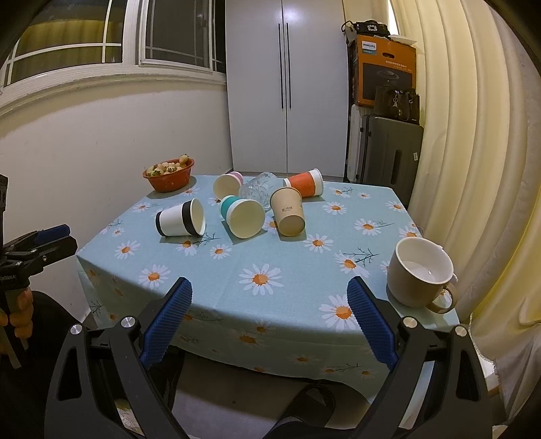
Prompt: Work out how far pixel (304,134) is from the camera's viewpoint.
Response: 157.8cm

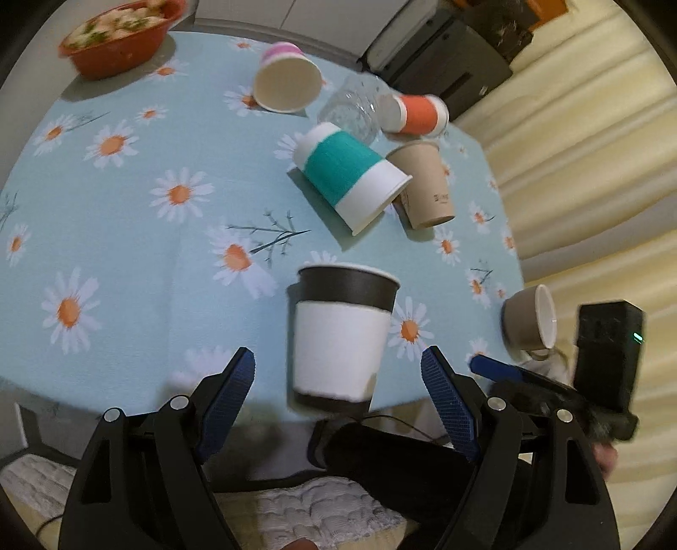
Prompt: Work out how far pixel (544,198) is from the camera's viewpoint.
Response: 72.5cm

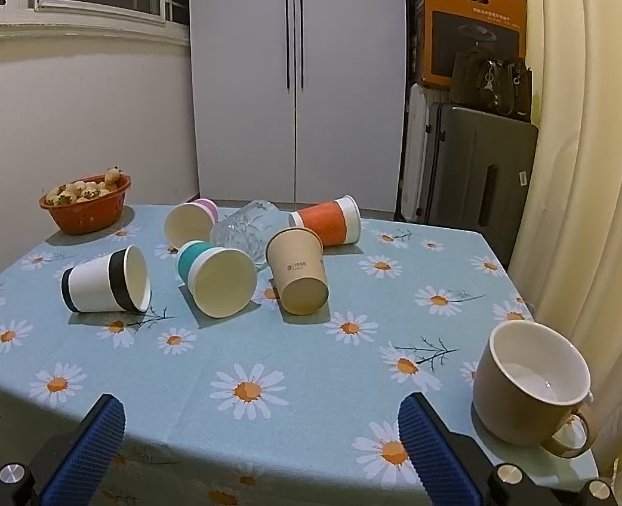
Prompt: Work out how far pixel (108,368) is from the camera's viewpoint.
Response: 29.6cm

